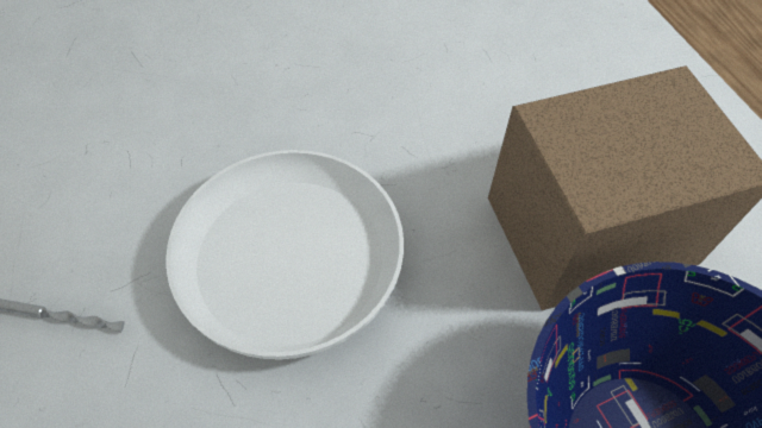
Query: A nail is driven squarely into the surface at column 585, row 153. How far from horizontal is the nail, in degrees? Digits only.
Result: 90
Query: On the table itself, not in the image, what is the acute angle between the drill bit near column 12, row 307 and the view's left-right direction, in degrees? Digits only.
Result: 10
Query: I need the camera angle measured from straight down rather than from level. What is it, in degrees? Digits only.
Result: 32
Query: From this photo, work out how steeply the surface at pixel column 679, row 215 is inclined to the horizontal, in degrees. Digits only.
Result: 90
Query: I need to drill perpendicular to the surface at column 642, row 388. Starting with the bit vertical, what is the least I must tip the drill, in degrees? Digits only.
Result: 0
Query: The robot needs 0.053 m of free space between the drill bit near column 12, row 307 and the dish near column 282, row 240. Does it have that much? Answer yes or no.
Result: No.
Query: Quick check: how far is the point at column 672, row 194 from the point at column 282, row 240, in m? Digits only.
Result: 0.189
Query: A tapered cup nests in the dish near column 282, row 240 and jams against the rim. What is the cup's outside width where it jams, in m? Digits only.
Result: 0.114
